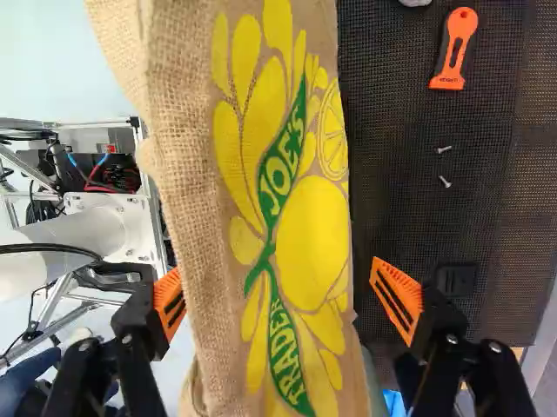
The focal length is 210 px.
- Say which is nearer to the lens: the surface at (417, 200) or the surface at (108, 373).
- the surface at (108, 373)
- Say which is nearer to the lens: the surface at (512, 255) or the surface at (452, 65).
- the surface at (452, 65)
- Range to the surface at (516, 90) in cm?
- 30.0 cm
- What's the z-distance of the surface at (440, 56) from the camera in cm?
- 30.5 cm
